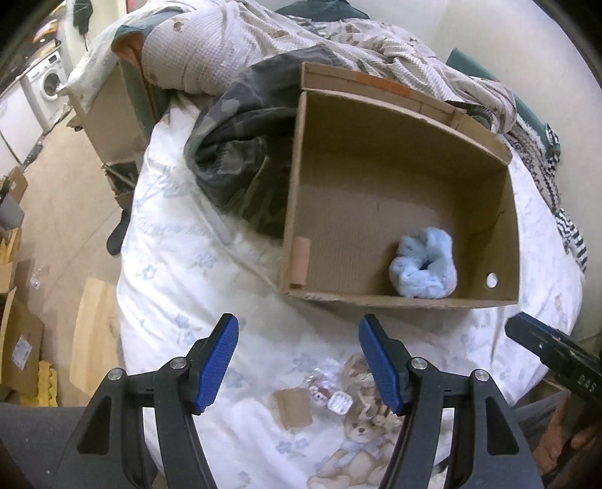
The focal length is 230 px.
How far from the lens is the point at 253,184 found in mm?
241

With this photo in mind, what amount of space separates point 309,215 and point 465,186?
259 mm

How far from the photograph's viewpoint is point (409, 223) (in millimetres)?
277

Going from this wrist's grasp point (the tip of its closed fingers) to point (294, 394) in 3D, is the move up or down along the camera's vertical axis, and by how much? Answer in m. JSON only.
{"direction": "down", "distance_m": 0.095}

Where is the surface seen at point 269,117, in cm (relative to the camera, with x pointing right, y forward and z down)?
(-3.8, 26.4, -18.2)

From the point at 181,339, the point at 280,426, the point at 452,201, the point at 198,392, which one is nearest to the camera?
the point at 198,392

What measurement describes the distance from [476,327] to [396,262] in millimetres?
181

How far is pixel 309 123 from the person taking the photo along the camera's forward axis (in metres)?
0.22

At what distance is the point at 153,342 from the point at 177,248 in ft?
0.36

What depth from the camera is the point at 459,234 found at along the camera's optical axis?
0.935 feet

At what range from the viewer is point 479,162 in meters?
0.21

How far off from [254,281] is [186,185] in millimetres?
164

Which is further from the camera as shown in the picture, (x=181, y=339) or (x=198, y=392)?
(x=181, y=339)

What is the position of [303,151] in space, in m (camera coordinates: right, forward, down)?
(0.006, 0.274, -0.133)

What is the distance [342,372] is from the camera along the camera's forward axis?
0.21m

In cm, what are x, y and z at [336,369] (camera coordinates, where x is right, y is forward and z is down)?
(3.9, 21.5, 11.7)

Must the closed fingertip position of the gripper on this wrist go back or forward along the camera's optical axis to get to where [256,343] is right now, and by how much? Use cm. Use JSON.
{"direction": "forward", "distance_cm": 8.4}

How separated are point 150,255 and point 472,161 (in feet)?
1.38

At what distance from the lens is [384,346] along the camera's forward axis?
8.4cm

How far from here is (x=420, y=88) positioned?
1.107ft

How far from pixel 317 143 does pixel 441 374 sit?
266 millimetres

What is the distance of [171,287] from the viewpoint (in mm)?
222

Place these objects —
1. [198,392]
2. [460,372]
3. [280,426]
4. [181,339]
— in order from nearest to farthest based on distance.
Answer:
[198,392]
[280,426]
[181,339]
[460,372]

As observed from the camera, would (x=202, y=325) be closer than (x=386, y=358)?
No

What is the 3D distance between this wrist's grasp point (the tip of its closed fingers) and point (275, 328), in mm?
103

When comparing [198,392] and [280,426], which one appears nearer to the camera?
[198,392]

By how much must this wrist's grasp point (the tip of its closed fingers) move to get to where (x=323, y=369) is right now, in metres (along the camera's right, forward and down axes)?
(0.025, 0.083, 0.079)
